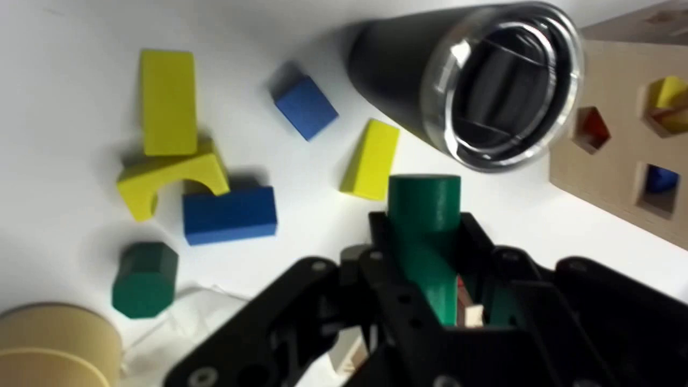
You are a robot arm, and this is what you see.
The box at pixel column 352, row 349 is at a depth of 31 cm.
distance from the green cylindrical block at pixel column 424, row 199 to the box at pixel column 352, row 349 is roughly 20 cm
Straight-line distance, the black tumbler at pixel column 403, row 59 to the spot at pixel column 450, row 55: 3 cm.
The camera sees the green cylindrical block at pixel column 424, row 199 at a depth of 16 cm.
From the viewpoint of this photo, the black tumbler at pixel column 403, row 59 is 20 cm away.
